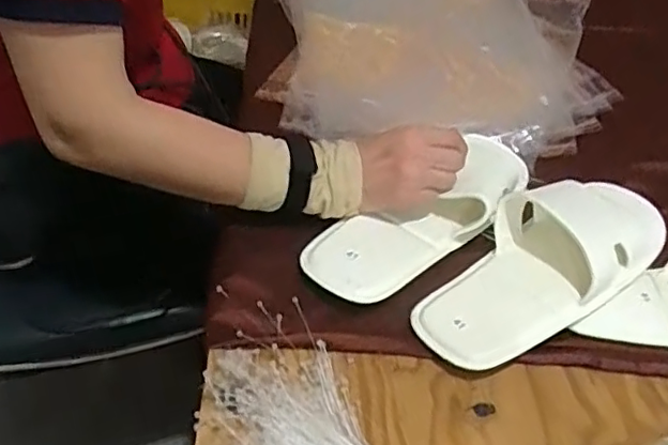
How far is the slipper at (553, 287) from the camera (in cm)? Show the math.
Opposite edges: (427, 347), (634, 192)
Actual span parallel to the image plane ≈ 22.2 cm
Span in the image = √((634 - 427)² + (347 - 192)²) = 259 px
Focal length ≈ 640 px
Distance from the camera = focal length × actual span / span in the image = 640 × 22.2 / 259 = 54.9 cm
